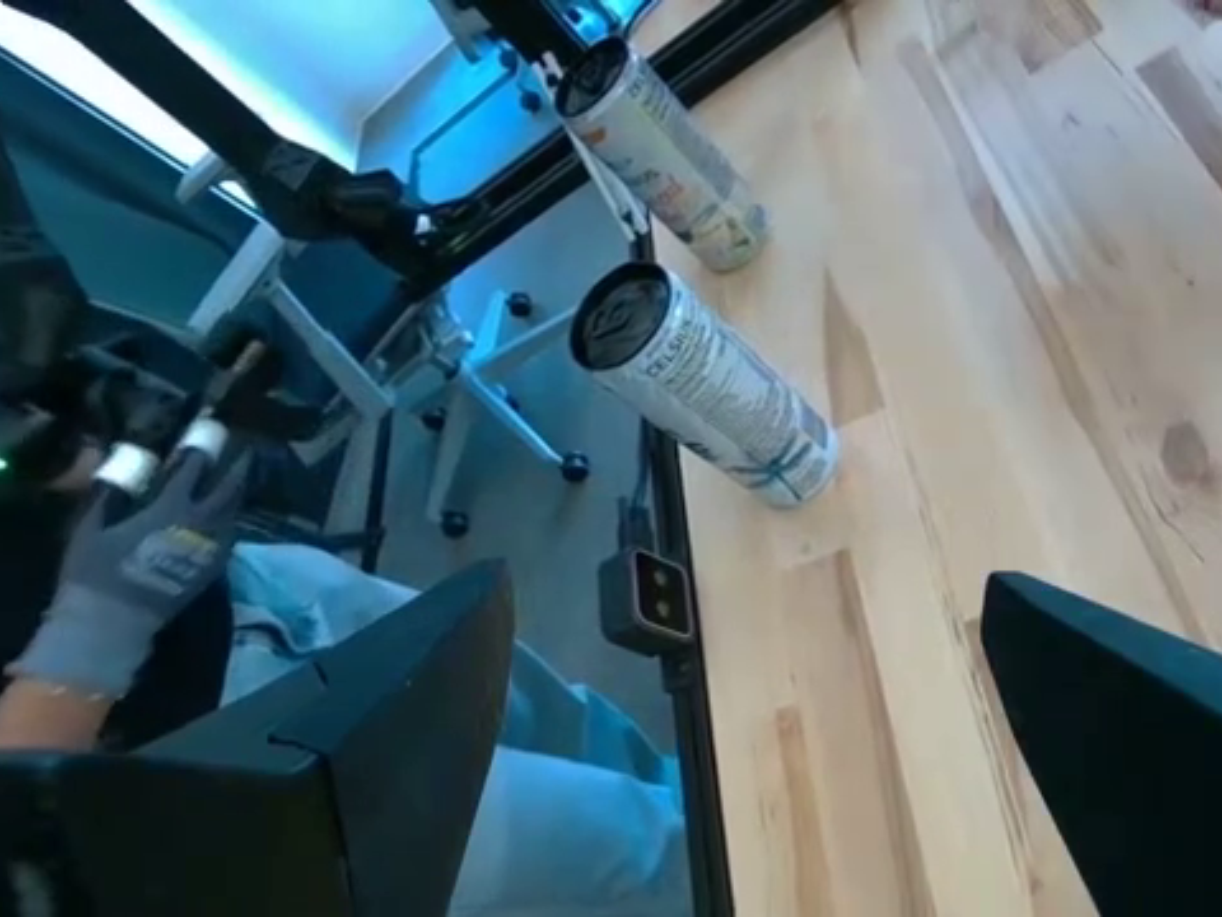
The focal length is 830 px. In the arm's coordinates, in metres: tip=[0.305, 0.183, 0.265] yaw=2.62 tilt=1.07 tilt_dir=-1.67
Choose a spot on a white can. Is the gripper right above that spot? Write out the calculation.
White can: pixel (660, 352)
Where the gripper would land: (1185, 845)
Error right in the image ≈ -0.118 m
Error up in the image ≈ 0.183 m
Image right, in the arm's axes = (cos(yaw), sin(yaw)) = (cos(2.62), sin(2.62)) = (-0.867, 0.498)
Image up, in the arm's axes = (-sin(yaw), cos(yaw)) = (-0.498, -0.867)
Move = error right * image right + error up * image up = -0.118 * (-0.867, 0.498) + 0.183 * (-0.498, -0.867) = (0.011, -0.217) m
New position = tip + move = (0.305, 0.183) + (0.011, -0.217) = (0.316, -0.034) m
Length of the move = sqrt(0.011^2 + (-0.217)^2) = 0.217 m
Lined up (within 0.02 m)? 0.217 >= 0.02, so no
